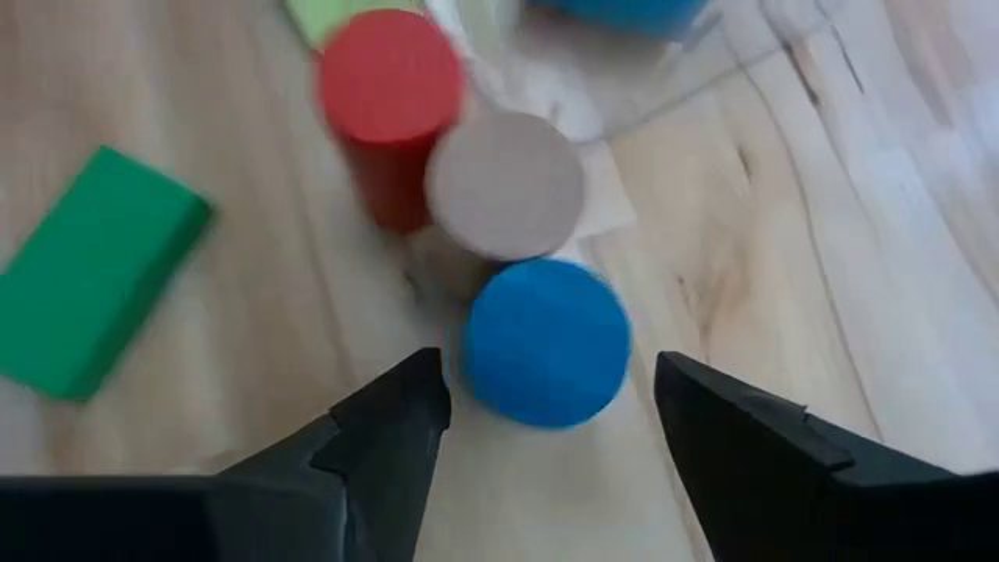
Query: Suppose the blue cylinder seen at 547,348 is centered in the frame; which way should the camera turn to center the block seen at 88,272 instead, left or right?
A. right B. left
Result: B
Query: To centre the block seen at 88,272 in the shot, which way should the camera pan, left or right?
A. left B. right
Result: A
